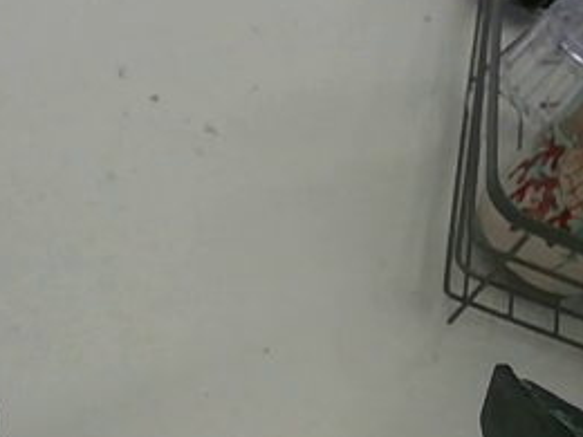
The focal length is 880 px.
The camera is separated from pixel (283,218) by 52.4cm.
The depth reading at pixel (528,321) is 53.4cm.
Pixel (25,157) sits 49.3cm from the camera.
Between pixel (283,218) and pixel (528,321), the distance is 16.2cm.
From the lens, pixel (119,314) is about 45.1cm away.
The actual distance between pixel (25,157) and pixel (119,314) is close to 11.2cm.
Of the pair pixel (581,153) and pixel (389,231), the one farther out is pixel (389,231).
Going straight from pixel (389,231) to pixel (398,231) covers 0.6cm.
